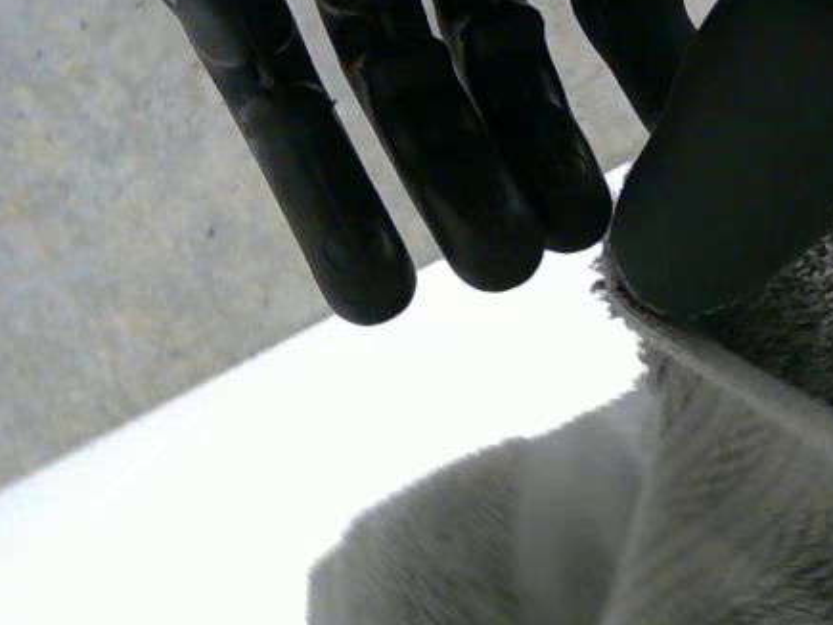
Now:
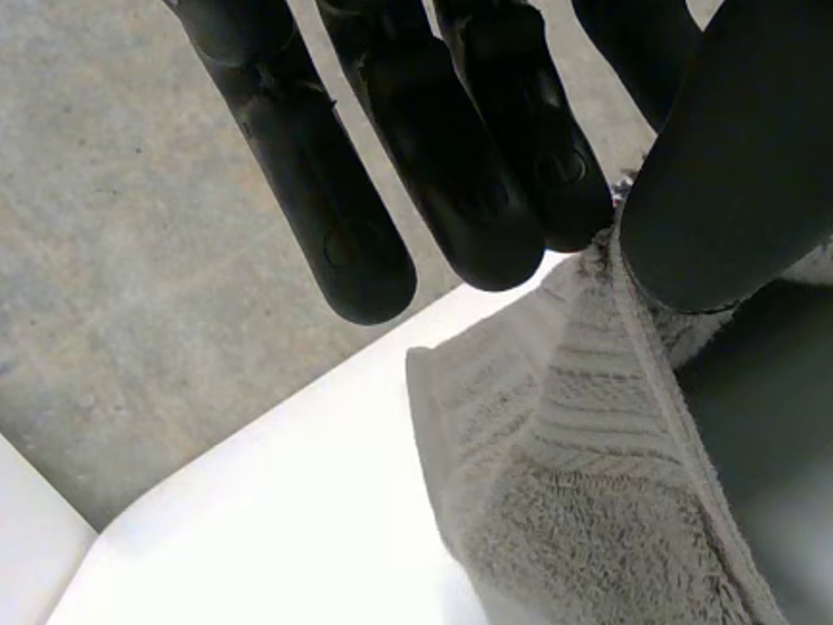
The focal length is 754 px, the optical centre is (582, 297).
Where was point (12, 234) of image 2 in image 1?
out of view
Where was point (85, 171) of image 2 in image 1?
out of view
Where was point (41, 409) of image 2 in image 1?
out of view
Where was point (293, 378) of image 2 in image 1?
[49, 447]
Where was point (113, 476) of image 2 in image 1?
out of view
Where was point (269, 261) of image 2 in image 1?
[29, 315]
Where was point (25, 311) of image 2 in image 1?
out of view
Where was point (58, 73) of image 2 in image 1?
out of view
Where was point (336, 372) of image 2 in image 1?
[100, 444]
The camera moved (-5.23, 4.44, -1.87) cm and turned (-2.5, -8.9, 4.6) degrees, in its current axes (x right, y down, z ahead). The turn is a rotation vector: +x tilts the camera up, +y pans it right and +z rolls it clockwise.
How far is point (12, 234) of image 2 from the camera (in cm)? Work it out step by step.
Match in image 1: out of view, so can't triangulate
Depth by eye ~ 53.8 cm
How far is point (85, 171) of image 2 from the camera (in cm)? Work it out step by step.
Match in image 1: out of view, so can't triangulate
Depth by eye ~ 54.5 cm
